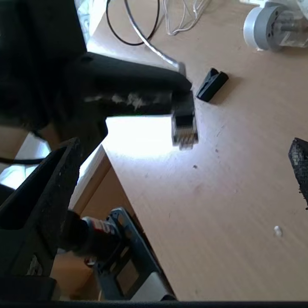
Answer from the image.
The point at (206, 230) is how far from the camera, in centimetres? 38.7cm
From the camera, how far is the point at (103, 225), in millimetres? 610mm
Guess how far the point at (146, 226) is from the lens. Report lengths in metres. 0.489m
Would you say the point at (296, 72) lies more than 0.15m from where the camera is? yep
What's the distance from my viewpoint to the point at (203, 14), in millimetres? 549mm
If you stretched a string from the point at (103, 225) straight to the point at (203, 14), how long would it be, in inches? 19.2in
